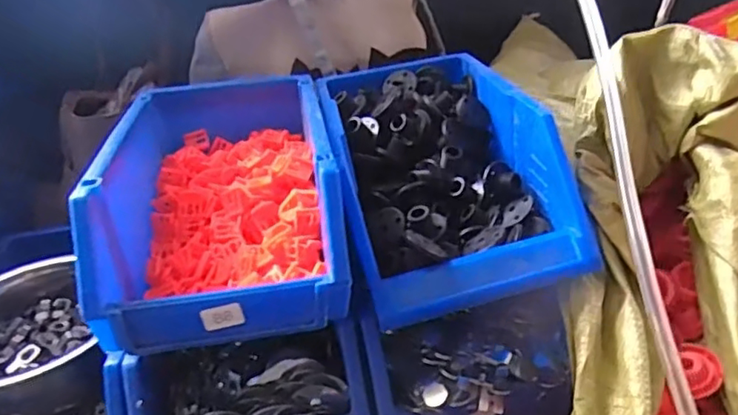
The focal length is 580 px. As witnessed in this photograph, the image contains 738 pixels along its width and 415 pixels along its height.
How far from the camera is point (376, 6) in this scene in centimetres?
75.4

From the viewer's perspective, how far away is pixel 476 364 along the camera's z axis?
20.66 inches

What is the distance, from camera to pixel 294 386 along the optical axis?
0.506 meters

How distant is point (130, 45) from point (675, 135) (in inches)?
44.74

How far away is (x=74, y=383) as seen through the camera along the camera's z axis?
523 millimetres

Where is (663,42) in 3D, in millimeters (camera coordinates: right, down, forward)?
(279, -156, 551)

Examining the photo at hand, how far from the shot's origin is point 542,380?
51.6 cm

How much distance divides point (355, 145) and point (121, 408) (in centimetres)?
32.5

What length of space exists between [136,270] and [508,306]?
34.8cm

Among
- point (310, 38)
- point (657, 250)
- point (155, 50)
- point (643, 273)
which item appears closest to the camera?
point (643, 273)

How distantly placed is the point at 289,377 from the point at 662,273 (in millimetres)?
375

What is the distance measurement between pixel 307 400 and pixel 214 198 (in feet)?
0.777

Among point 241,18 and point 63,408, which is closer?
point 63,408

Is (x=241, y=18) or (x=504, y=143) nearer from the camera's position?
(x=504, y=143)

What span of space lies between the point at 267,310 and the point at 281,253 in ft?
0.284

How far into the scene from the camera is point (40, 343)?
1.766ft

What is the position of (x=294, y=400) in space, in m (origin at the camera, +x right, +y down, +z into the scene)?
(-0.064, 0.165, 0.499)

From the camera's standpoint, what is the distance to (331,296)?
448 mm

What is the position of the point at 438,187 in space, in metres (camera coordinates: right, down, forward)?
(0.069, -0.020, 0.577)

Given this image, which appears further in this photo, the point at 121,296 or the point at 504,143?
the point at 504,143

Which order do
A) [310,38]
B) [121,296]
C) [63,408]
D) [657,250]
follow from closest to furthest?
[121,296] < [63,408] < [657,250] < [310,38]

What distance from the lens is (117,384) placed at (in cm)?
48.1

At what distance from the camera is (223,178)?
626 millimetres
